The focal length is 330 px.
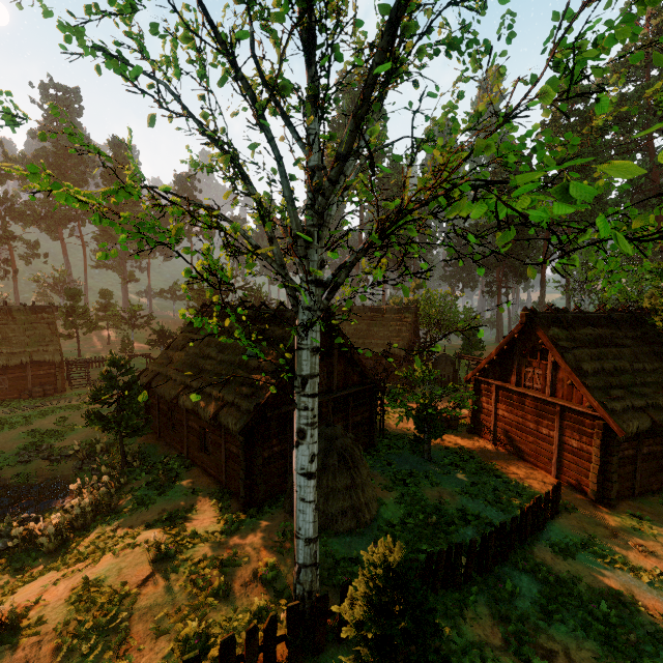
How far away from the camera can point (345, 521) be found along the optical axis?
11.1 metres

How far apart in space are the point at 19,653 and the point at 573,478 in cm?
1917

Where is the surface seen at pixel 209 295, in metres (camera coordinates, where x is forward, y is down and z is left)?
(6.79, -0.73, 2.49)

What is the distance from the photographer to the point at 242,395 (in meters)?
14.0

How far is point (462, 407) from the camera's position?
669 inches

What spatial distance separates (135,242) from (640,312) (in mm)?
74361

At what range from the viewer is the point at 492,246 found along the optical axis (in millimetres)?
63500

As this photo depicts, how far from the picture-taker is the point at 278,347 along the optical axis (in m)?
15.3

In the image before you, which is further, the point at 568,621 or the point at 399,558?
the point at 568,621

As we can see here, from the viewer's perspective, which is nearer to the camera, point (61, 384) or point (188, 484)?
point (188, 484)

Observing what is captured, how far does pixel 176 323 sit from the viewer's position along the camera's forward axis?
63.5m

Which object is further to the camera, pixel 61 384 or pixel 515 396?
pixel 61 384

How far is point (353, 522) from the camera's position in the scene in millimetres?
11172

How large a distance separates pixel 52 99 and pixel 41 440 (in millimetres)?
73000

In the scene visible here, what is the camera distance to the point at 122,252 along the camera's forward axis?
64.5 m

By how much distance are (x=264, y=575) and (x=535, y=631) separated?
701 centimetres

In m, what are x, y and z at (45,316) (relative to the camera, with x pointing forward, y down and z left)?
(31.30, -1.42, 27.04)

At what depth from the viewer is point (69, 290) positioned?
40.7 meters

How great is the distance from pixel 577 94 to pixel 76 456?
25.9 m

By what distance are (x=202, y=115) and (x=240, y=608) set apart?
10593 mm

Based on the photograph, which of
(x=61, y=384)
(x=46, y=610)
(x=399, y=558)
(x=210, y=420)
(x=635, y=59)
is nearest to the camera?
(x=635, y=59)

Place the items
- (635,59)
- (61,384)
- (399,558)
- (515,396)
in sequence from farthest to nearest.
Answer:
(61,384)
(515,396)
(399,558)
(635,59)

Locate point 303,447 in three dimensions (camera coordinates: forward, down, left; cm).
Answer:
(733, 255, 63)
